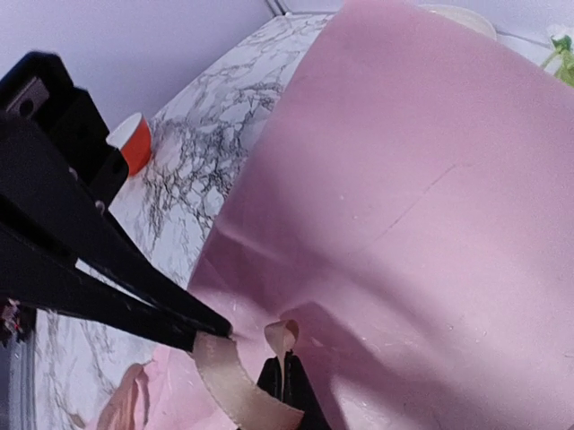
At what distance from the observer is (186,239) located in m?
0.282

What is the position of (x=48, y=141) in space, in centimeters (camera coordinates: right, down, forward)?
(-5.8, -1.8, 6.1)

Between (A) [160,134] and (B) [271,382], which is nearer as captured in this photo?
(B) [271,382]

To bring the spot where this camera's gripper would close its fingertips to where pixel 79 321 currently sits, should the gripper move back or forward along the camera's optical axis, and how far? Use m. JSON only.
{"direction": "forward", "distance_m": 0.212}

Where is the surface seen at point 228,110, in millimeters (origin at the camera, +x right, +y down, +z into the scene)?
(-68, -136, 395)

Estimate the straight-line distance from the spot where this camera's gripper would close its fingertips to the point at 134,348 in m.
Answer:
0.202

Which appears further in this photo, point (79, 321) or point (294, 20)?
point (294, 20)

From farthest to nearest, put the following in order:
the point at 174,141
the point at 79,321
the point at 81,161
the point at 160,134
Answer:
the point at 160,134
the point at 174,141
the point at 79,321
the point at 81,161

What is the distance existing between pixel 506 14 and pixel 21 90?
400 mm

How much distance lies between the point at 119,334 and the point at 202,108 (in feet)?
1.112

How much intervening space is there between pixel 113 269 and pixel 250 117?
1.034 ft

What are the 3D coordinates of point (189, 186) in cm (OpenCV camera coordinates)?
(-9.9, -2.9, 33.2)

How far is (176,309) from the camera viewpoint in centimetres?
6.5

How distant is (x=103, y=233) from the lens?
0.063 metres

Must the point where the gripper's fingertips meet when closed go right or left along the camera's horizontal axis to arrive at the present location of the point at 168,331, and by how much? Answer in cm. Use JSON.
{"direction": "left", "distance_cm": 2.7}

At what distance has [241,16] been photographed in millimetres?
596

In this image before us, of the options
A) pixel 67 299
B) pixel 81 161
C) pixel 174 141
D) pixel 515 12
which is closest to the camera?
pixel 67 299

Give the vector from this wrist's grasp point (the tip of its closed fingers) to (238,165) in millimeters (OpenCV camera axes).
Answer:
(-43, -99, 213)

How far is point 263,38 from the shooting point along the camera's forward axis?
518 mm

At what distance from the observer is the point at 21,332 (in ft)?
1.213

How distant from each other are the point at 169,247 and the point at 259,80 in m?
0.261

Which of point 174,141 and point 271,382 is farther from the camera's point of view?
point 174,141

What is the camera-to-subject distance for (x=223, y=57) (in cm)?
56.0

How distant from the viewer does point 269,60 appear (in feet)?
1.418

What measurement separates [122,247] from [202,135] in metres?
0.350

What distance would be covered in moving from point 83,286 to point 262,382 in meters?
0.052

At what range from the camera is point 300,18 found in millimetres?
498
